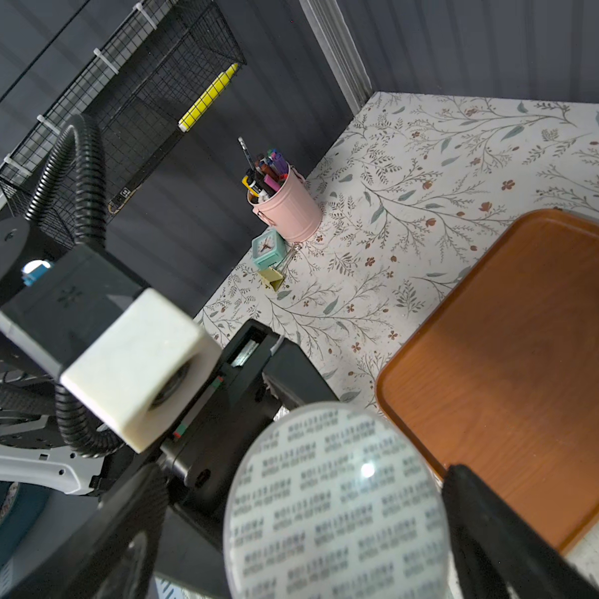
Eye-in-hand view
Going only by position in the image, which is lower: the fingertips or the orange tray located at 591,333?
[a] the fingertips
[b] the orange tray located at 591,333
a
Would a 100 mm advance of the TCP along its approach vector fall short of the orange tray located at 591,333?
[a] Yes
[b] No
a
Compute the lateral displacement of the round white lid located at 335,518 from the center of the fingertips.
Right by 6 mm.
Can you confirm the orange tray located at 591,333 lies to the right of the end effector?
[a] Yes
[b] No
a
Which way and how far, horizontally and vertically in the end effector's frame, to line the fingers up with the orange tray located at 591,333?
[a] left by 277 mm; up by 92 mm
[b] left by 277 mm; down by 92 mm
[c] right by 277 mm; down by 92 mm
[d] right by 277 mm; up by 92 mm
c
